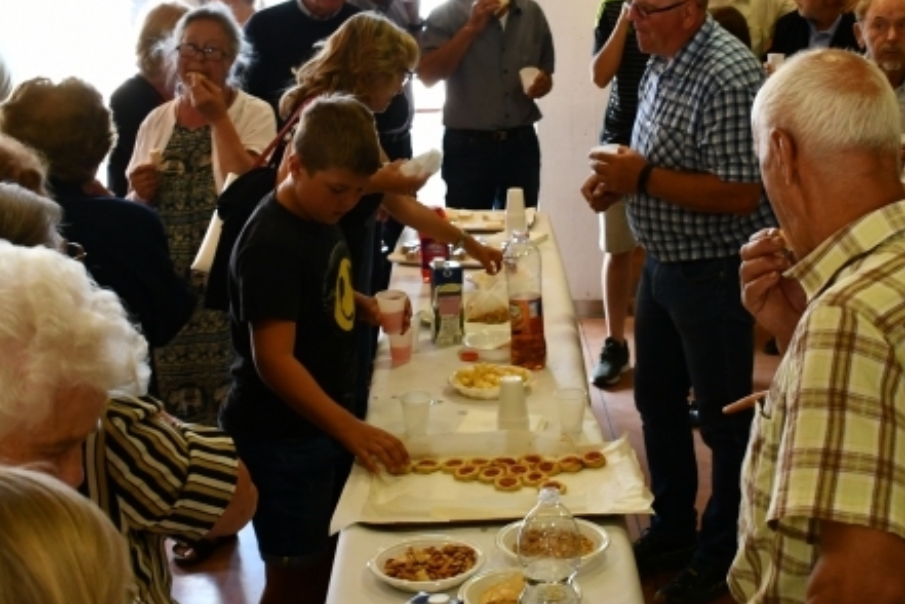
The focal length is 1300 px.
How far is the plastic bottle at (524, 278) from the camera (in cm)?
306.1
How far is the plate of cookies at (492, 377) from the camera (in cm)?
293.2
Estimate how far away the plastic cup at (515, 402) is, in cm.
259.4
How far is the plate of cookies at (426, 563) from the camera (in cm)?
210.0
